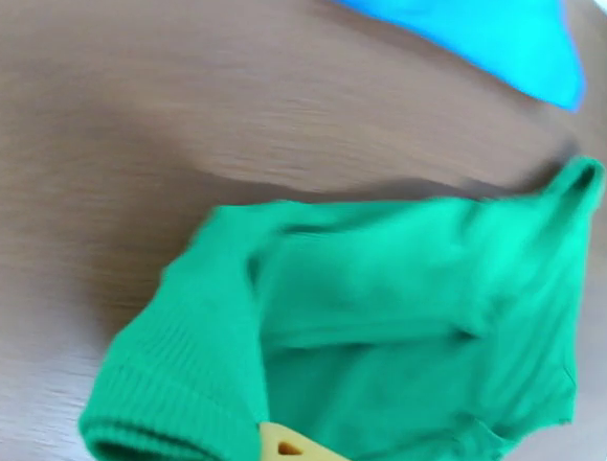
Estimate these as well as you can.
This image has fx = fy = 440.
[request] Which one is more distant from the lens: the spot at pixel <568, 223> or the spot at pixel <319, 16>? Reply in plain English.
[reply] In this photo, of the spot at pixel <568, 223> and the spot at pixel <319, 16>, the more distant one is the spot at pixel <568, 223>.
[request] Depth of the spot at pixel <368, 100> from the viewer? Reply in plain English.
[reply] The z-distance from the camera to the spot at pixel <368, 100> is 24.1 centimetres.
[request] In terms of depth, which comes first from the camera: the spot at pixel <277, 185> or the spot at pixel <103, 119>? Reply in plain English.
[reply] Comparing the spot at pixel <277, 185> with the spot at pixel <103, 119>, the nearer to the camera is the spot at pixel <103, 119>.
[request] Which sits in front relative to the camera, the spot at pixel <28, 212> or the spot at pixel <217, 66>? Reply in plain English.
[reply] In the comparison between the spot at pixel <28, 212> and the spot at pixel <217, 66>, the closer to the camera is the spot at pixel <28, 212>.
